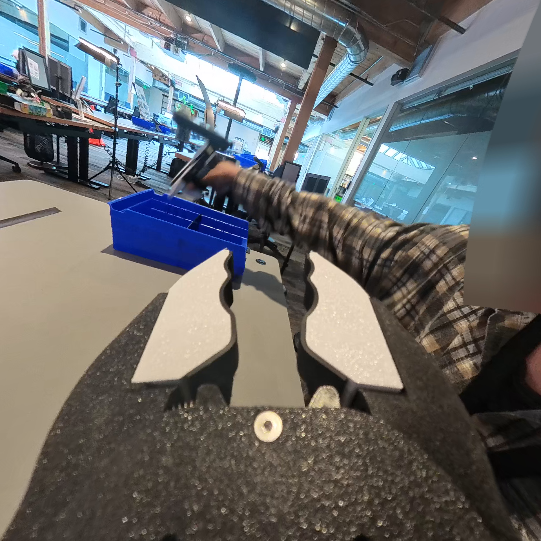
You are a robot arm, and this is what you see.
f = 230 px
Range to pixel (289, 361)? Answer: The camera is 0.39 meters from pixel (289, 361).
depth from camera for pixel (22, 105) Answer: 1.55 meters from the camera.
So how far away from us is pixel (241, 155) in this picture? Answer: The camera is 2.69 meters from pixel (241, 155).
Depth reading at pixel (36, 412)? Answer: About 0.21 meters from the camera.
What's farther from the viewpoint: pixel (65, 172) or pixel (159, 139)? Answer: Probably pixel (159, 139).
